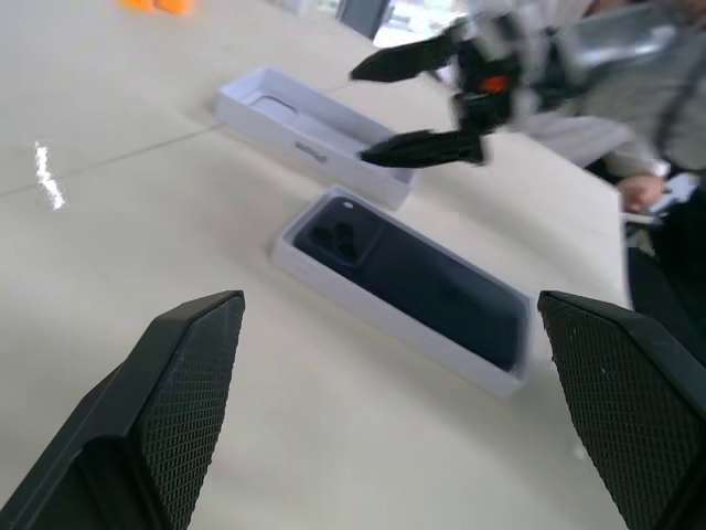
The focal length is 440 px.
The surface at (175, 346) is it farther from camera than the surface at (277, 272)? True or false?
False.
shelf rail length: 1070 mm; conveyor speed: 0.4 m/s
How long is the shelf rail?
1070 mm
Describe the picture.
A dark smartphone sits in an open white box on a pale, shiny table, with another shallow white box behind it, black gripper jaws in the foreground and a second robot gripper reaching in from the upper right.
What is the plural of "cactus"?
cacti or cactuses
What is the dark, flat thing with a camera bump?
a smartphone
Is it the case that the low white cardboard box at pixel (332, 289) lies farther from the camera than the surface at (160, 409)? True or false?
True.
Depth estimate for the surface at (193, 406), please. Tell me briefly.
The surface at (193, 406) has a depth from the camera of 7.2 cm.
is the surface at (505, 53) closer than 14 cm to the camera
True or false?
False.
